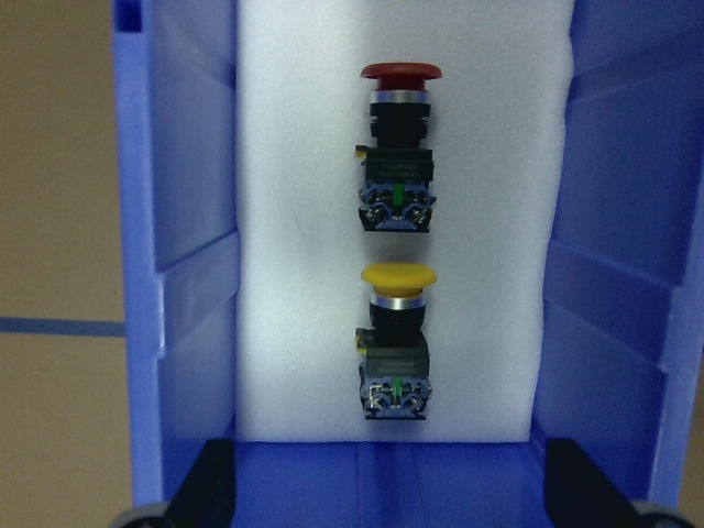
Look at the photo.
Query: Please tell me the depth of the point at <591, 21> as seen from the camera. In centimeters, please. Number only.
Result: 24.0
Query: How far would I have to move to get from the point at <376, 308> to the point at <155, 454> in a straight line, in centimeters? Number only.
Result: 12.1
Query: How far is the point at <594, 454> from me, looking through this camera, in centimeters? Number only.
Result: 22.6
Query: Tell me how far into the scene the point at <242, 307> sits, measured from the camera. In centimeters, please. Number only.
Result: 28.2
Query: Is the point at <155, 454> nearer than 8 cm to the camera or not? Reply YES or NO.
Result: NO
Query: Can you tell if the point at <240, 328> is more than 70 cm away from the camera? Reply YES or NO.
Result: NO
